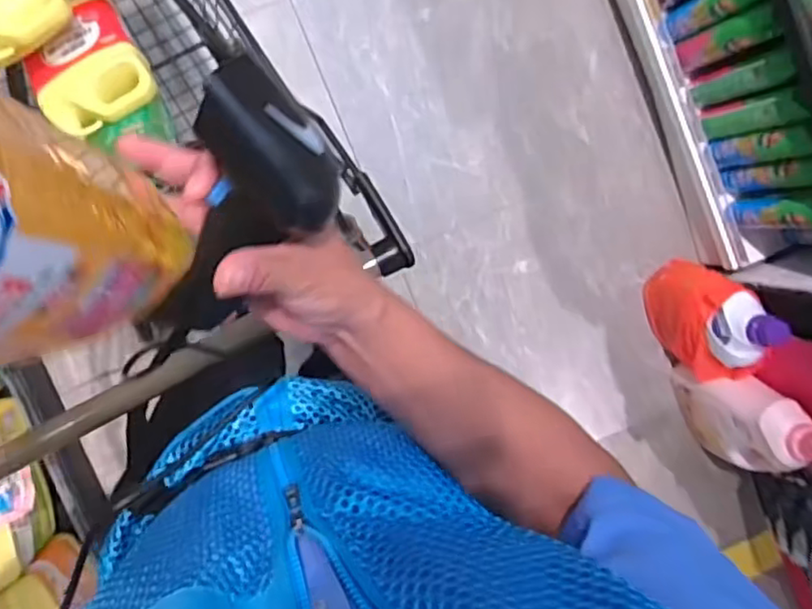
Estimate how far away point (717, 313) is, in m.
1.286
